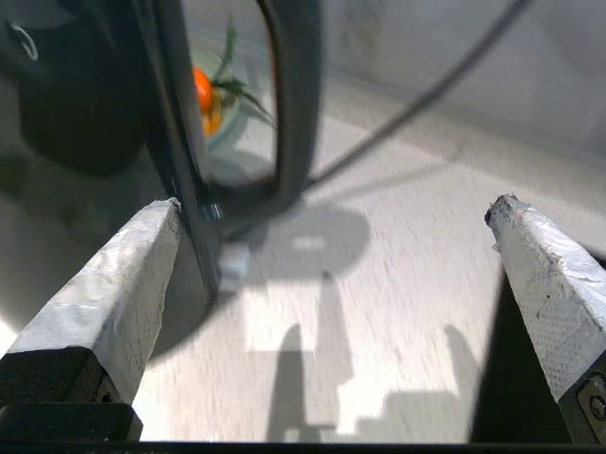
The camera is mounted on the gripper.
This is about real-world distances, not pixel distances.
[INFO] line length the spot at 464,284 to the spot at 420,362: 8 centimetres
[INFO] est. distance the spot at 310,219 to the spot at 343,21: 18 centimetres
[INFO] the spot at 420,362 camera range: 30 centimetres
[INFO] range to the spot at 310,219: 38 centimetres
[INFO] closest between the spot at 343,21 and the spot at 285,185: The spot at 285,185
[INFO] the spot at 464,284 observed depth: 35 centimetres
